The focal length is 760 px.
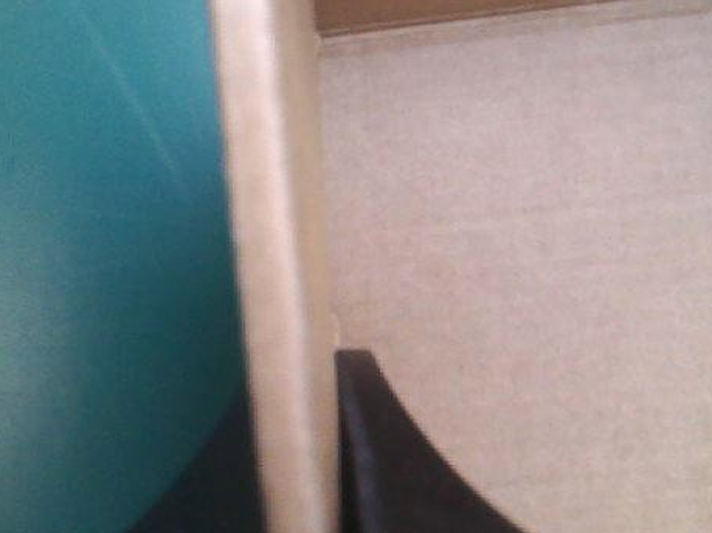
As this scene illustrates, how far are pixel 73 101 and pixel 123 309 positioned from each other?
53 mm

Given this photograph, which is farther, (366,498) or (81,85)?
(81,85)

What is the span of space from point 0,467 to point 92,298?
4.9cm

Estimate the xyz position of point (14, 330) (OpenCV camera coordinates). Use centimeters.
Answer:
(-8.6, 1.6, 19.1)

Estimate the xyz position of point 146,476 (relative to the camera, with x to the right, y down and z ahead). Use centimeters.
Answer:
(-5.3, 5.3, 19.8)

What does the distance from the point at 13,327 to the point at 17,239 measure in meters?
0.022

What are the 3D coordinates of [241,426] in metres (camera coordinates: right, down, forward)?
(-0.014, 0.019, 0.093)

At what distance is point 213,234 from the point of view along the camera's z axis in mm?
190

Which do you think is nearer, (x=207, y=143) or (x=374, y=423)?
(x=374, y=423)

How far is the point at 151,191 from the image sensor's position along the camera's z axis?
0.617 feet

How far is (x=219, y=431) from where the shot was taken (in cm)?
9.3

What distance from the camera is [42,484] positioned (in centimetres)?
19.6

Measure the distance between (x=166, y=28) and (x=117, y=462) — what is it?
0.110m

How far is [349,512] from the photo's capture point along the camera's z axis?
3.45 inches

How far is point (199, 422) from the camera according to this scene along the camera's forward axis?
0.644 ft

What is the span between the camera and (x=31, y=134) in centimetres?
18.5

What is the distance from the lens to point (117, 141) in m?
0.186

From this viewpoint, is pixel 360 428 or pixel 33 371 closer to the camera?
pixel 360 428

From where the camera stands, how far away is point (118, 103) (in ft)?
0.606

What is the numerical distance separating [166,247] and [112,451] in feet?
0.178

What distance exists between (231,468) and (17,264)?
12.8 cm
